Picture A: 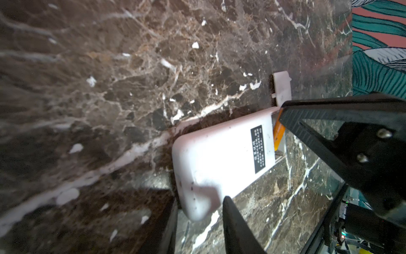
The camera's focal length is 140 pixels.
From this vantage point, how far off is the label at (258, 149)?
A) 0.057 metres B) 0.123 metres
B
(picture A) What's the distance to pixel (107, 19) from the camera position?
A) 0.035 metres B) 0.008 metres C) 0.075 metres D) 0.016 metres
C
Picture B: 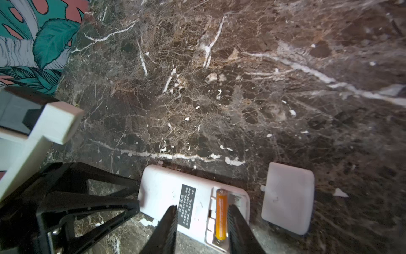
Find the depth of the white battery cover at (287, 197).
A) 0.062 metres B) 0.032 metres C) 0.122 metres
C
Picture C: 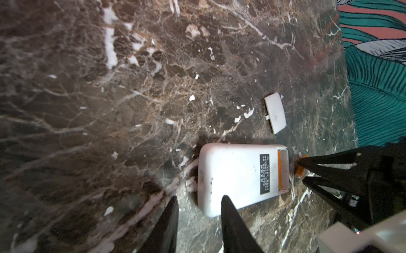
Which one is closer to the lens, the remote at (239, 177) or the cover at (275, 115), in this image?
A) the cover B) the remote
B
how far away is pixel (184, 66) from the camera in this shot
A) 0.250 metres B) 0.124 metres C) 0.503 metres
B
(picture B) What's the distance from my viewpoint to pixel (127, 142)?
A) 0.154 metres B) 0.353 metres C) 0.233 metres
C
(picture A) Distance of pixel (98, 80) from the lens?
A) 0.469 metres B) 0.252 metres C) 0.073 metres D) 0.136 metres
C
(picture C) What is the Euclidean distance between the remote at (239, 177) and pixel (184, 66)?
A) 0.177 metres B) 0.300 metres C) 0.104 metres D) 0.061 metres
C
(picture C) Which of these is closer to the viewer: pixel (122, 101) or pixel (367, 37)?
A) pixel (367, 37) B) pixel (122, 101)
B
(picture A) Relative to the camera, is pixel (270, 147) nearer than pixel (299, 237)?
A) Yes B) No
A
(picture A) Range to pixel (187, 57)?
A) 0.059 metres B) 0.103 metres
B
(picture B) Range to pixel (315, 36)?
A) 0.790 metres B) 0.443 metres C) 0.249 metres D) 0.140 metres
D
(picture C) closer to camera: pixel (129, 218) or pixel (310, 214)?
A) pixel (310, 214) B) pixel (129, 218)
B
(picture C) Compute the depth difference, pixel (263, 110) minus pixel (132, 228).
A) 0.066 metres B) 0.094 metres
B
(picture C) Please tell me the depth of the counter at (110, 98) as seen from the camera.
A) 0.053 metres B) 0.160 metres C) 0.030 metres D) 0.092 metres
D
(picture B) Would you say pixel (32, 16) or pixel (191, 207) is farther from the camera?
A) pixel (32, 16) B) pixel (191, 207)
A
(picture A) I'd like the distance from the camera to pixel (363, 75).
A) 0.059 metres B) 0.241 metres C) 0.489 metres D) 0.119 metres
C
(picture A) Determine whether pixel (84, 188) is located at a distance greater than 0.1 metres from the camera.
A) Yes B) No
B
